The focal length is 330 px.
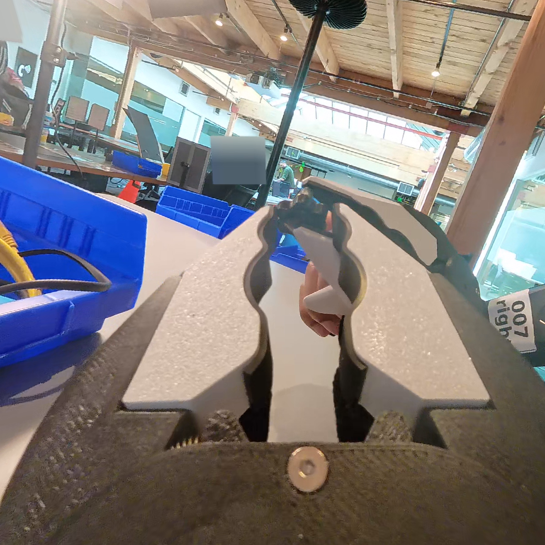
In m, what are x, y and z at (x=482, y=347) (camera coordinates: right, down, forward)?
(0.047, 0.016, 0.070)

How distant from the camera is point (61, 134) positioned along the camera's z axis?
4515mm

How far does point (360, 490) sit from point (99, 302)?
0.796 ft

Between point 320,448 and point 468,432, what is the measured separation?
2.6cm

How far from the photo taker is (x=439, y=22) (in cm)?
347.7

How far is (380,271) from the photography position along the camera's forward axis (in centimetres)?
9.3

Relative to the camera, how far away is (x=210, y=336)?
80mm

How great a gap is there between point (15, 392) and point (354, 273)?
0.220 m

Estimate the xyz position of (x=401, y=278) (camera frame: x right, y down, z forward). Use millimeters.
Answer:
(37, 1, 90)

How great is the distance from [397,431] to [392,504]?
0.50 inches

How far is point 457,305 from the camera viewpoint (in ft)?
0.265

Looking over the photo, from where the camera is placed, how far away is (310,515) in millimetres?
49

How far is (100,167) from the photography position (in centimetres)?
217.1

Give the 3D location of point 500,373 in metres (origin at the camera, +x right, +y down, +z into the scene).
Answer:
(0.047, 0.020, 0.065)

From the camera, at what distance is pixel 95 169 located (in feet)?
6.633

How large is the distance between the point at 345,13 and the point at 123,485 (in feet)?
6.199

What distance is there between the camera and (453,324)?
76 millimetres
